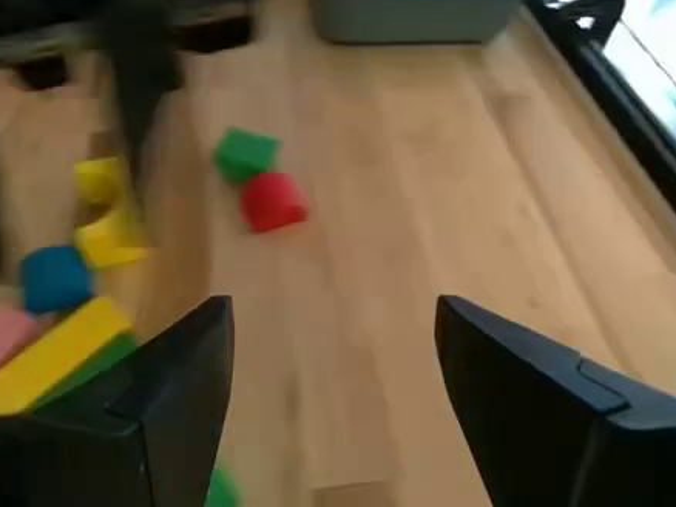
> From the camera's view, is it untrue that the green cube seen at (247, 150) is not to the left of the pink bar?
no
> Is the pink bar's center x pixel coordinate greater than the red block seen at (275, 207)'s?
no
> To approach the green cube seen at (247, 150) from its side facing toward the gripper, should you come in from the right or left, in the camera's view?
right
